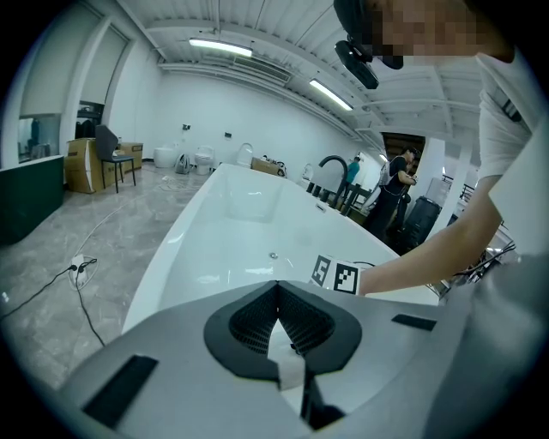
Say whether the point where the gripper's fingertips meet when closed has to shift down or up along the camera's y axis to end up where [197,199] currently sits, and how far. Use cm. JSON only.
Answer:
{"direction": "up", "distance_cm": 10.3}

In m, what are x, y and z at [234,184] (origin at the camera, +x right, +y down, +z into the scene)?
(-0.393, -0.319, 1.183)

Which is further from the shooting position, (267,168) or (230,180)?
(267,168)

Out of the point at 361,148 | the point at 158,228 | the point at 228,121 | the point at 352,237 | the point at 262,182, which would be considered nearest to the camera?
the point at 352,237

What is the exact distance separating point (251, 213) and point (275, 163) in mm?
2251

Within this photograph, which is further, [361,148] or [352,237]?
[361,148]

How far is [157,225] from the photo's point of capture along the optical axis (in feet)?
2.880

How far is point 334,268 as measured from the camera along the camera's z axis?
200mm

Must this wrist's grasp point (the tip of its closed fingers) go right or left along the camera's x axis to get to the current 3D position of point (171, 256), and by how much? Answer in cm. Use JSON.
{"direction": "left", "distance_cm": 15.0}

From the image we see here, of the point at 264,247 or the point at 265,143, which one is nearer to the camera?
the point at 264,247

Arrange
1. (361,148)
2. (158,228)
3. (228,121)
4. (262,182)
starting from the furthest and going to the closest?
(361,148)
(228,121)
(262,182)
(158,228)

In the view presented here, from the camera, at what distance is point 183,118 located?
7.832 feet

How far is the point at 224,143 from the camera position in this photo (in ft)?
9.901

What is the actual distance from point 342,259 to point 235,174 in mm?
1114

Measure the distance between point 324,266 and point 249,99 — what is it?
4.052m

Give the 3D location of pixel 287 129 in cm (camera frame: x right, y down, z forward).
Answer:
(33.4, -253.0, 324.7)

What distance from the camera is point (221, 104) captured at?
99.03 inches

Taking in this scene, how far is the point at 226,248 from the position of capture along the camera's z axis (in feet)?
2.658

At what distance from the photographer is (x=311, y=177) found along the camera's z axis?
13.381 ft

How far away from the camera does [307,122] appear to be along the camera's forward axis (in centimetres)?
327.6

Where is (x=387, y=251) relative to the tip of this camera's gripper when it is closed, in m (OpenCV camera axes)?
(0.430, 0.078, 0.302)

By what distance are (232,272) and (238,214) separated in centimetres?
65.7

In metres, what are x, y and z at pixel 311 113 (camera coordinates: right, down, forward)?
(1.061, -3.109, 3.166)

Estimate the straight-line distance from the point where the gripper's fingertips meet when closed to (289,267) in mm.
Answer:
768

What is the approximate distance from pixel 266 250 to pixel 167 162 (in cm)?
323.5

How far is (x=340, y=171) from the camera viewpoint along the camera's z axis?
443.5cm

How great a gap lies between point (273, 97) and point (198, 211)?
4061mm
